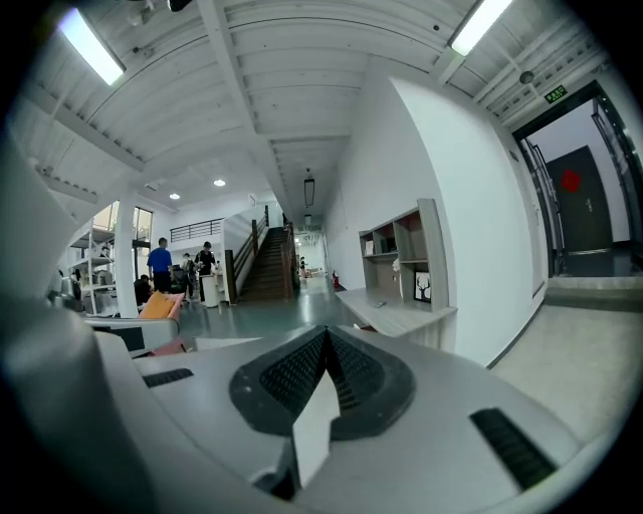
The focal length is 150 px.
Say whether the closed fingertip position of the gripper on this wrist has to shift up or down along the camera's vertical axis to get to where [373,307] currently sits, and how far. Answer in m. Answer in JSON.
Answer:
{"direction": "down", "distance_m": 0.305}

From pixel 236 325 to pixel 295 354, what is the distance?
244.2 centimetres

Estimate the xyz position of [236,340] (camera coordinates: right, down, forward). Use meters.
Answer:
(-1.024, 1.006, 1.432)

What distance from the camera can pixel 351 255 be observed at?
2.466m

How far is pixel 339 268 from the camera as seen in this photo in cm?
342.9

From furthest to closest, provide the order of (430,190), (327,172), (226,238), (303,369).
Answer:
(226,238) → (327,172) → (430,190) → (303,369)

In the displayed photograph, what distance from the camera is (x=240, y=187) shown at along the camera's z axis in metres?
3.367

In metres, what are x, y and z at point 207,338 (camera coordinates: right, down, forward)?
(-1.473, 1.069, 1.438)

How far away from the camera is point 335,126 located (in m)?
1.707

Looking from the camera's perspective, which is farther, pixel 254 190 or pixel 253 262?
pixel 253 262

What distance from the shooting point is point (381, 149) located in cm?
113.4

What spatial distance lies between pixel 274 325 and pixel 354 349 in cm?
212.6

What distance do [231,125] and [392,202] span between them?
2.073 meters

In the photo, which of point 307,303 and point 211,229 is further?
point 211,229

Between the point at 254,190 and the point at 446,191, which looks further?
the point at 254,190

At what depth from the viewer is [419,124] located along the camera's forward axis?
694 mm

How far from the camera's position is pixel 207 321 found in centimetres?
201.3

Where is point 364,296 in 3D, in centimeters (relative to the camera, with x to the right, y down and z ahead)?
(31.3, 36.9, 121.8)

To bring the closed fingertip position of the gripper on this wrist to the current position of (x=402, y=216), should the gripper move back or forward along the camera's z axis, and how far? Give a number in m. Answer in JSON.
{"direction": "forward", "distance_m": 0.746}

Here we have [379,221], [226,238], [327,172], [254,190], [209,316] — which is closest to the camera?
[379,221]

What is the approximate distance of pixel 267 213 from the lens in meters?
4.838

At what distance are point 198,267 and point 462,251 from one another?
14.160ft

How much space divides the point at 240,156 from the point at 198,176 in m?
1.246

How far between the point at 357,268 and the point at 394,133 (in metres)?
1.767

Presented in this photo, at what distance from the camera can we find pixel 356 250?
7.214 feet

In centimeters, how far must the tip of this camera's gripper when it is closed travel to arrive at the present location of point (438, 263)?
82.1

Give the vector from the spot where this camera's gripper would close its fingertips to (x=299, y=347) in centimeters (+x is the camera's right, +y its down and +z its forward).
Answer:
(-0.8, 0.0, -3.2)
